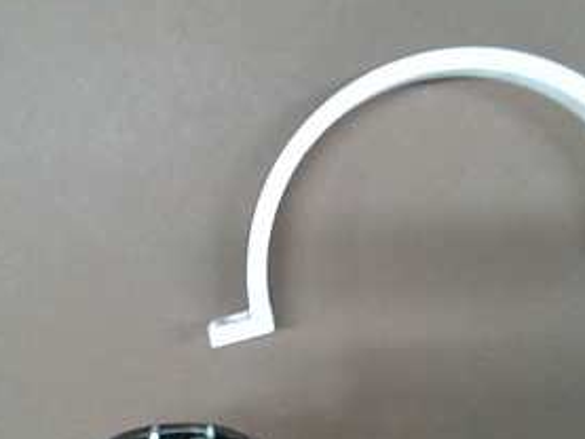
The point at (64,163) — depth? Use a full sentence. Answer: The estimated depth of the point at (64,163) from the camera is 33.8 cm.
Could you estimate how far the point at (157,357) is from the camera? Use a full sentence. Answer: Relative to the camera, the point at (157,357) sits at a depth of 34.2 cm.
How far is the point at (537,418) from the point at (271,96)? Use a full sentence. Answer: The 3D distance between the point at (537,418) and the point at (271,96) comes to 17.2 cm.
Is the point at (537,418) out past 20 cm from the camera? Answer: yes
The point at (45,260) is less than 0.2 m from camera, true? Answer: no
